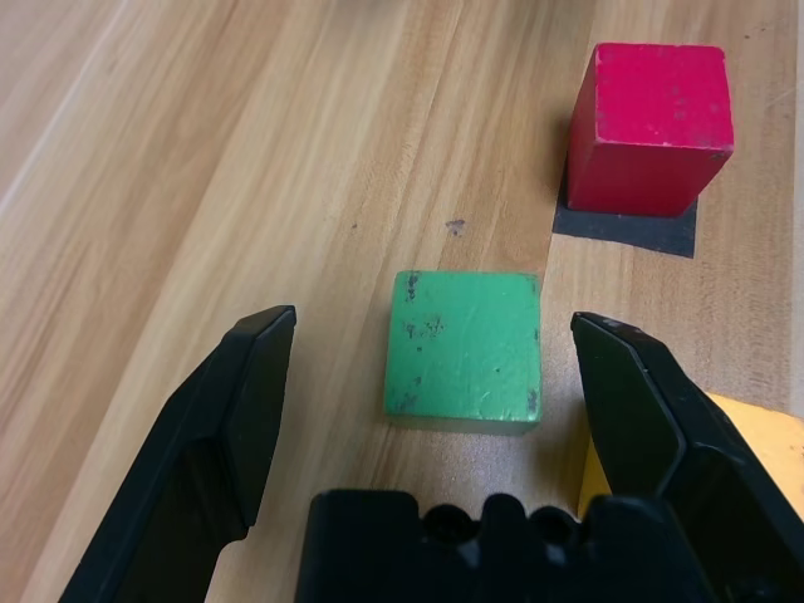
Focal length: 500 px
Query: Point to the yellow block, then give the depth in centimetres. (Use 'none' if it's out of view.)
Result: [768, 441], 11.5 centimeters
Query: Give a pixel on a green block, and its distance along the optical axis in centimetres. (Use 'none' if it's out of view.)
Result: [466, 346], 13.0 centimeters
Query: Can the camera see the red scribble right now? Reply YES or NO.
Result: NO.
